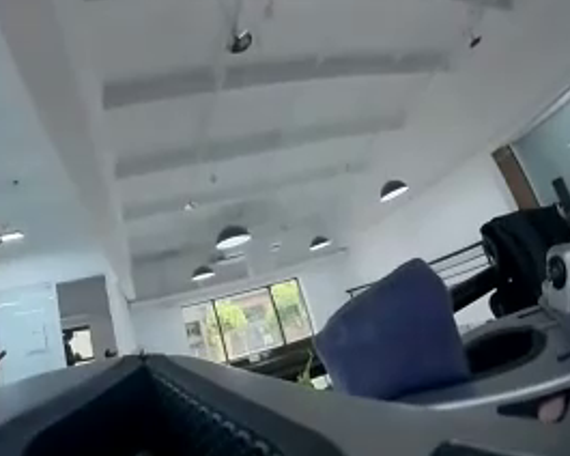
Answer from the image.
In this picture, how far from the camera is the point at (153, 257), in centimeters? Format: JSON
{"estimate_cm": 579.2}

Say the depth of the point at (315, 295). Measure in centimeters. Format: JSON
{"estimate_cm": 675.6}

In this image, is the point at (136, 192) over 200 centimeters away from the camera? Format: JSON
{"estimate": true}

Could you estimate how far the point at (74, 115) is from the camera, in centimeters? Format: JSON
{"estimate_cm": 114.3}

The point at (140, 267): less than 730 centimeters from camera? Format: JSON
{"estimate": true}

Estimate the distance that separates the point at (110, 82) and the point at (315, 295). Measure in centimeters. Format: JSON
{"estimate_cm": 538.4}

